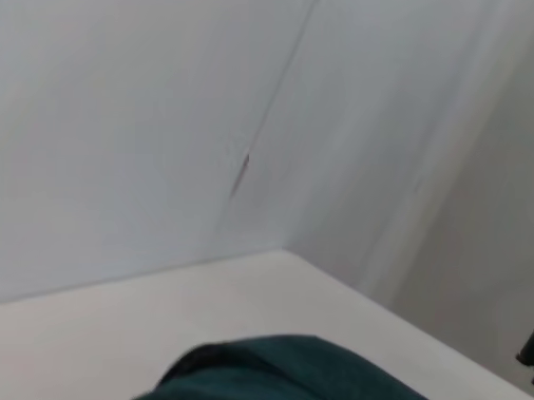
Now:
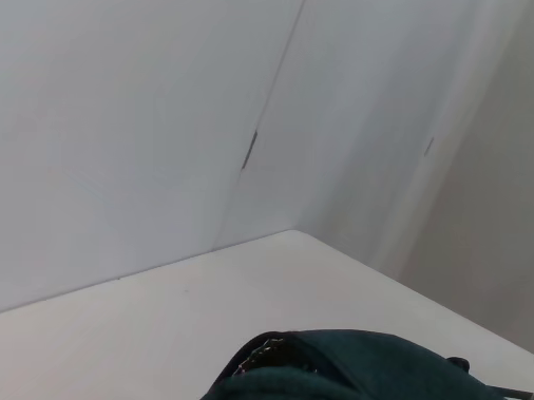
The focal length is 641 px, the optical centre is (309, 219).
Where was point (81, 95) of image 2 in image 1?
[89, 116]
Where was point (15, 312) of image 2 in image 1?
[17, 304]
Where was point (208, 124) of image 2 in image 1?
[202, 146]
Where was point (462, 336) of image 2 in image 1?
[434, 357]
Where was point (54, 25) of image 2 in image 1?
[69, 56]
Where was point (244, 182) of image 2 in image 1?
[235, 200]
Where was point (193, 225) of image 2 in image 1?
[185, 237]
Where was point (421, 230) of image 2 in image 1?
[413, 259]
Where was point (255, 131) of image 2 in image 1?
[247, 155]
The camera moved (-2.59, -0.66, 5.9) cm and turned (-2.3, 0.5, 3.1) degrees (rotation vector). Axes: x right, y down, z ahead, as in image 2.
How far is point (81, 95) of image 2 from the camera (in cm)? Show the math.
Match in image 1: (89, 116)
Lens distortion: small
Corrected for the turn = (89, 116) rotated by (2.3, -0.5, -3.1) degrees = (75, 101)
Parallax in x = 75 − 81 = -6 px, too small to triangulate
Estimated depth ≈ 43.2 cm
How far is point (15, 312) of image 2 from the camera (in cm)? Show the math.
Match in image 1: (17, 304)
Lens distortion: small
Corrected for the turn = (17, 304) rotated by (2.3, -0.5, -3.1) degrees = (16, 294)
Parallax in y = 294 − 312 = -18 px
Pixels from centre = 294 − 219 = 75 px
Depth = (focal length × move down − pixels from centre × move ahead) ÷ parallax = (641 × (-0.66) − 75 × 5.9) ÷ (-18) = (-423.06 − 442.5) ÷ (-18) = -865.56 ÷ (-18) = 48.1 cm
